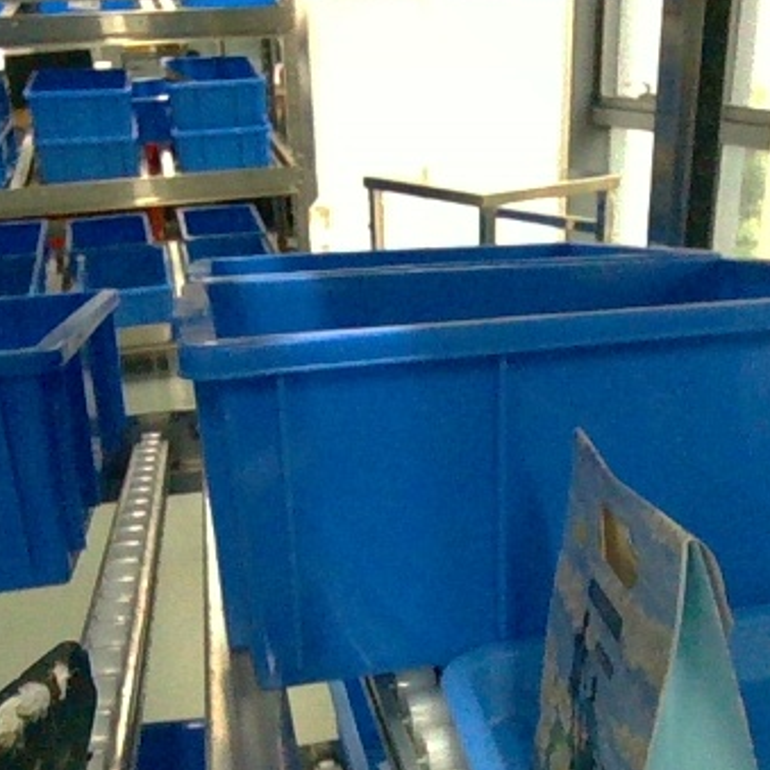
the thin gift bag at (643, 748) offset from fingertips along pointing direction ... 0.11 m
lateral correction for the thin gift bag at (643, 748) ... Right
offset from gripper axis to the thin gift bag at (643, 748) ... Right: 0.06 m / down: 0.14 m
